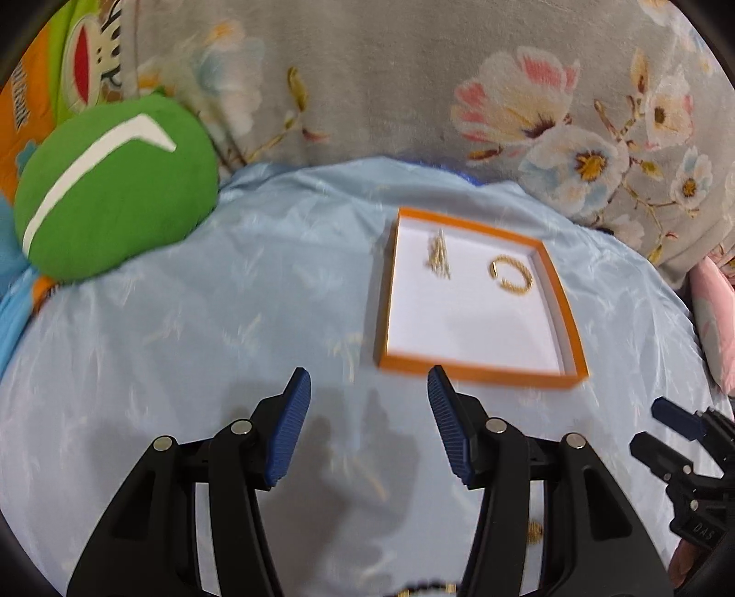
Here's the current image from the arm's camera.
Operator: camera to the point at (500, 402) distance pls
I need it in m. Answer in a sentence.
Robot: The point at (500, 402) lies at roughly 0.211 m from the camera.
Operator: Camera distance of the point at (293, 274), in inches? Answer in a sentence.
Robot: The point at (293, 274) is at a depth of 10.8 in.
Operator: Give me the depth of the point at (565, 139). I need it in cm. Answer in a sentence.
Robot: The point at (565, 139) sits 30.3 cm from the camera.
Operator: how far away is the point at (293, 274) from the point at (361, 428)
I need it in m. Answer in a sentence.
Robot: The point at (361, 428) and the point at (293, 274) sit about 0.162 m from each other.
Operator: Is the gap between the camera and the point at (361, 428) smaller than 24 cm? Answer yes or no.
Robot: Yes
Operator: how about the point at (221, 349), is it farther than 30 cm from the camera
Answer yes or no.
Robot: No
